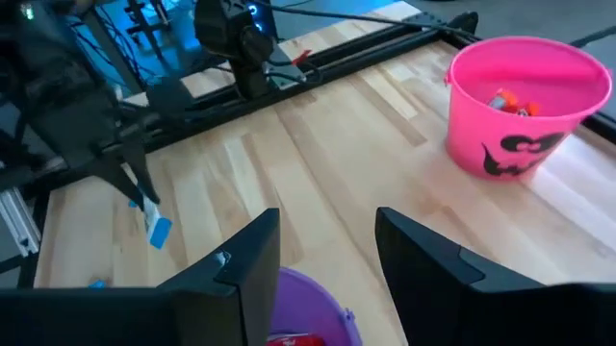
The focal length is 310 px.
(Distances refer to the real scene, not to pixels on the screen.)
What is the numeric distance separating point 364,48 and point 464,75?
0.249 metres

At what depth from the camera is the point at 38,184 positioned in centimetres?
46.2

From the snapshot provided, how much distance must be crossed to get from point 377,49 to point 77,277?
57.4cm

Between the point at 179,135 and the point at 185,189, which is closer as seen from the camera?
the point at 185,189

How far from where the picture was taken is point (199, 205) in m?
0.420

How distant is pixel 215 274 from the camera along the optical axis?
0.203 feet

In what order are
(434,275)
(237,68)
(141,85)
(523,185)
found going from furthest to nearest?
(141,85)
(237,68)
(523,185)
(434,275)

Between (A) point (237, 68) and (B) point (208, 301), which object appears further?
(A) point (237, 68)

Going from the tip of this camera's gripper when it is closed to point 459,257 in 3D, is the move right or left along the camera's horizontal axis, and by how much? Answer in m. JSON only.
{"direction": "right", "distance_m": 0.024}

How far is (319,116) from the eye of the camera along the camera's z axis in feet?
1.636

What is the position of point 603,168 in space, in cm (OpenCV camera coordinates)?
(35.3, -0.3, 36.8)

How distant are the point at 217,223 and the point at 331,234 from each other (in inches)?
5.77

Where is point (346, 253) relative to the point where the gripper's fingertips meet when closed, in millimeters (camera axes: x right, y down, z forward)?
(33, 72, 239)

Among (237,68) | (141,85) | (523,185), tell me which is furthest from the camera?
(141,85)

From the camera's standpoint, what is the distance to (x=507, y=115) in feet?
0.956

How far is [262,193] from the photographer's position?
0.418 metres

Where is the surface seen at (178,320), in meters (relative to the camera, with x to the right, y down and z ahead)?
(-0.014, 0.016, 0.034)

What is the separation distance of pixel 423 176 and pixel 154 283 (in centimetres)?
34.7

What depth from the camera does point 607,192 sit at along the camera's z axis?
0.348 meters

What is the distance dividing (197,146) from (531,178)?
0.462m

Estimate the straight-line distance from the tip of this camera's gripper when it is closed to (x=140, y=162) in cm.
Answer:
27.3

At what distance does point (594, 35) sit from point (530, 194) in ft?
7.509

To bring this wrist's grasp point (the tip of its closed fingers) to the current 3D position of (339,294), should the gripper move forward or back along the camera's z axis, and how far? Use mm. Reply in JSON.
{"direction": "forward", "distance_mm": 212}

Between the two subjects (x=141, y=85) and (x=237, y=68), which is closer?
(x=237, y=68)

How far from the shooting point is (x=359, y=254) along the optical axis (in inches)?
13.59

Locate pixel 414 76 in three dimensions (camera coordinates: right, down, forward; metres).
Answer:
(0.183, -0.162, 0.531)

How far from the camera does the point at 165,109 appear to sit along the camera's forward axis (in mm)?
308
